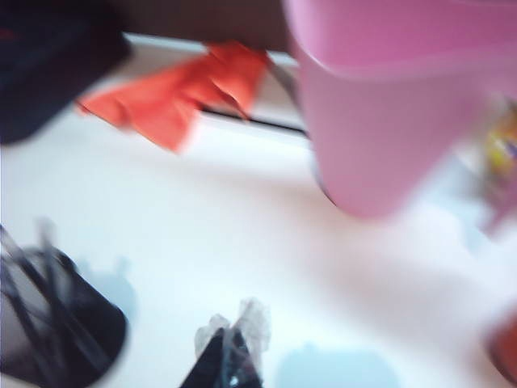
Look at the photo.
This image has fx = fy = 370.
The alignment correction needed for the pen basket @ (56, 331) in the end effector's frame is 137mm to the left and 135mm down.
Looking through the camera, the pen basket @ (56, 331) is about 257mm away.
